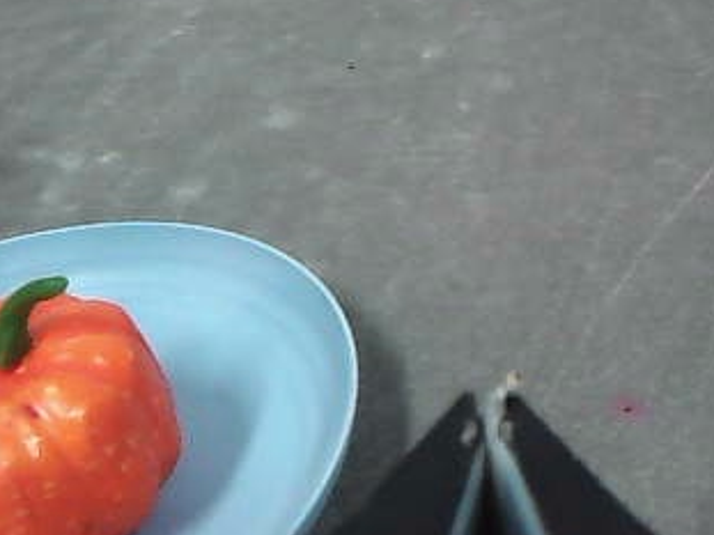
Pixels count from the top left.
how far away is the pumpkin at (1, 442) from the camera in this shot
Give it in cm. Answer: 24.8cm
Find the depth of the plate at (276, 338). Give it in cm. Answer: 33.6cm
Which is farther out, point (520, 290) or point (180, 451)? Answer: Point (520, 290)
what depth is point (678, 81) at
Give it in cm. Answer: 44.3cm
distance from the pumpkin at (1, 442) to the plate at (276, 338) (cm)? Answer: 10.4cm
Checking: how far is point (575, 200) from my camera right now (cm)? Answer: 38.3cm
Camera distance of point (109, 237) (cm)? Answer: 37.3cm
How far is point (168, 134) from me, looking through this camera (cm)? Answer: 48.2cm
